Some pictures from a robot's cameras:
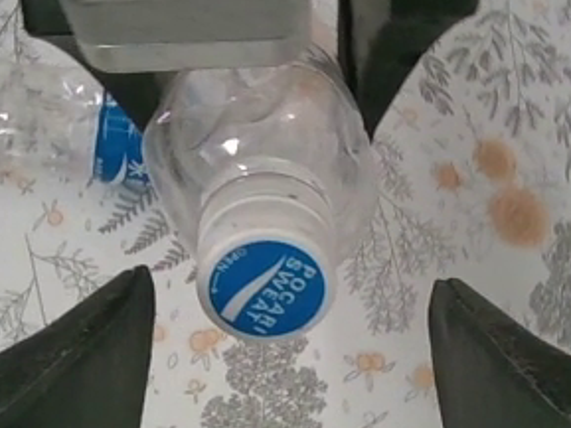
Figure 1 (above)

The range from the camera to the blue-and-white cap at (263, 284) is 16.2 centimetres.
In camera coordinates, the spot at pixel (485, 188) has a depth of 51.1 centimetres.
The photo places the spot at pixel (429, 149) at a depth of 51.3 centimetres.
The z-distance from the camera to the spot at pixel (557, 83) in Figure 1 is 55.3 centimetres.
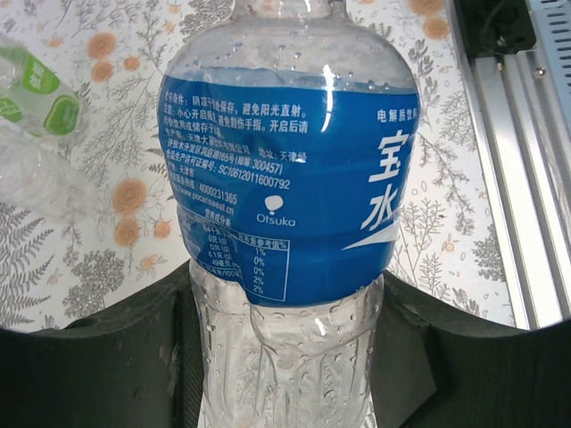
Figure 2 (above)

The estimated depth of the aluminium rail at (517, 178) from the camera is 34.1 centimetres.
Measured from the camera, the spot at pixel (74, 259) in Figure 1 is 44.3 centimetres away.
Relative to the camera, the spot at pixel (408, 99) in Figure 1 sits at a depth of 52.4 centimetres.
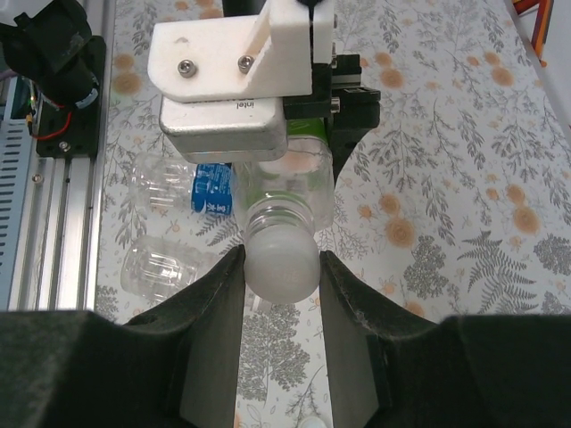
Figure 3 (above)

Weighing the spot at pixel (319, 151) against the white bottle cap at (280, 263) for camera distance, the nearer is the white bottle cap at (280, 263).
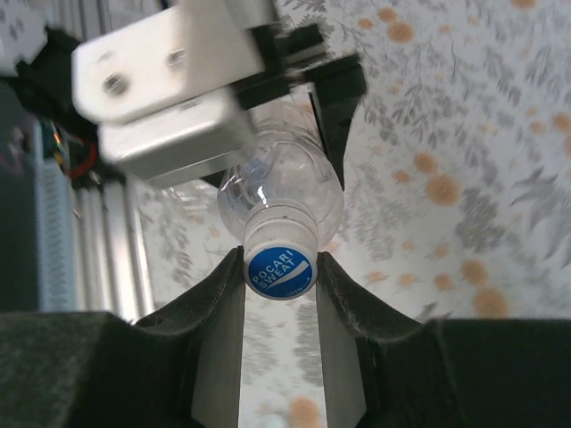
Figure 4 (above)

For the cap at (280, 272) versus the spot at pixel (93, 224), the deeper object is the spot at pixel (93, 224).
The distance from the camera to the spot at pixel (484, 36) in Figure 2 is 37.1 centimetres.
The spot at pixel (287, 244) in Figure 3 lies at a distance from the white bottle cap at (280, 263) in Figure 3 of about 0.8 centimetres.
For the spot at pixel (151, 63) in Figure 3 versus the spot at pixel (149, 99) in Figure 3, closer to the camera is the spot at pixel (151, 63) in Figure 3.
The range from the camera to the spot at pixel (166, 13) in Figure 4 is 10.0 centimetres.
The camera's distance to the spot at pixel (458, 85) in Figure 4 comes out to 49.4 centimetres.
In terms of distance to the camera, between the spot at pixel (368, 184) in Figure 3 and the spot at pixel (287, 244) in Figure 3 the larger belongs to the spot at pixel (368, 184) in Figure 3.
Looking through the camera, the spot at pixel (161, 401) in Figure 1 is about 42.5 centimetres away.
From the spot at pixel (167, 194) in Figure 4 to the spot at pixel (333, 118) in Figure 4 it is 33.4 centimetres.
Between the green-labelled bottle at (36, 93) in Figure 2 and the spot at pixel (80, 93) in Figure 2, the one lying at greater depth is the spot at pixel (80, 93) in Figure 2.
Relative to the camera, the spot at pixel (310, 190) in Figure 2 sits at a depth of 6.4 centimetres.
